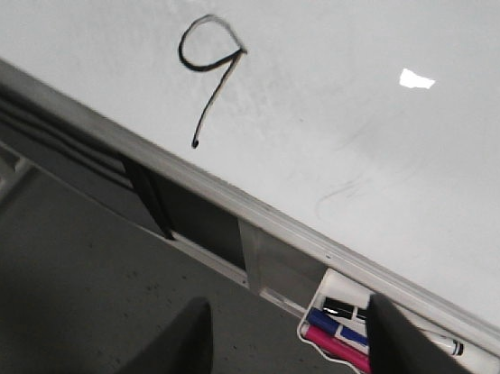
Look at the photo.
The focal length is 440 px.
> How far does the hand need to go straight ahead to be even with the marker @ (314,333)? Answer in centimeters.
27.2
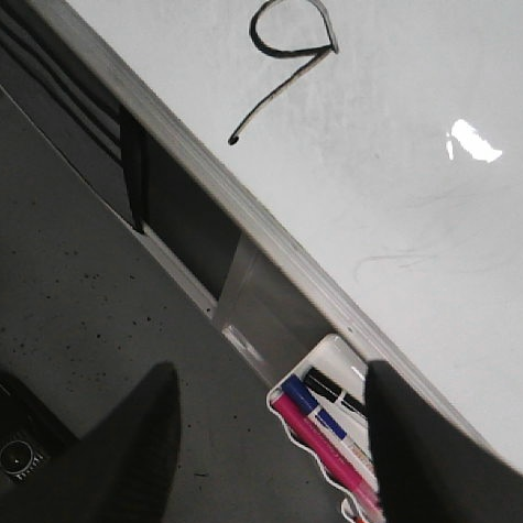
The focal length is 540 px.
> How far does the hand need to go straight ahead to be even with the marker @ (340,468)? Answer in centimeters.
24.2
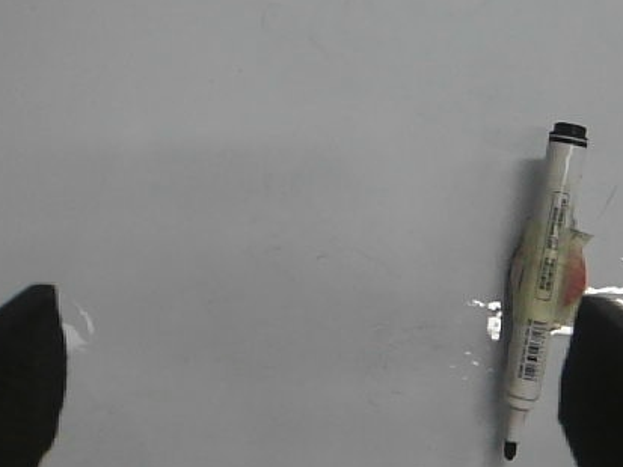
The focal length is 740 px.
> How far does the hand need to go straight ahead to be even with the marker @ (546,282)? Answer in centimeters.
16.0
